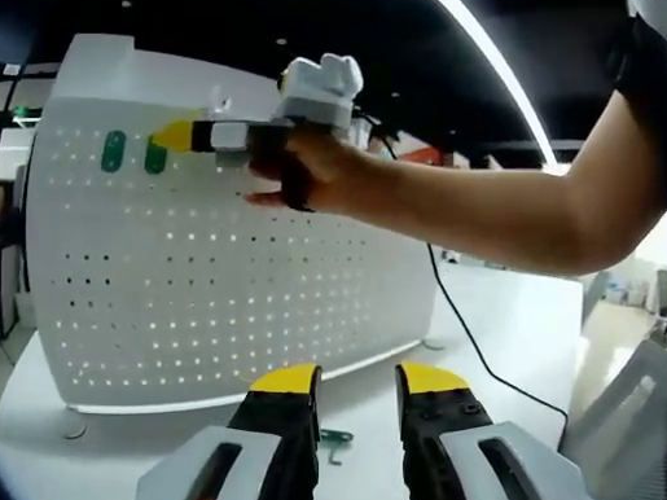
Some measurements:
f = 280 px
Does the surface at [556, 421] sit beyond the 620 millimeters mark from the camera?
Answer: nope
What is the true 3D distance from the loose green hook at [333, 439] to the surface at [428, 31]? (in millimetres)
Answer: about 2832 millimeters
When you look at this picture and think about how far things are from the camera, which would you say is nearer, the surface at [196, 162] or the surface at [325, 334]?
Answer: the surface at [196, 162]
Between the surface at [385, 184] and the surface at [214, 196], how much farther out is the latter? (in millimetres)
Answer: about 69 millimeters
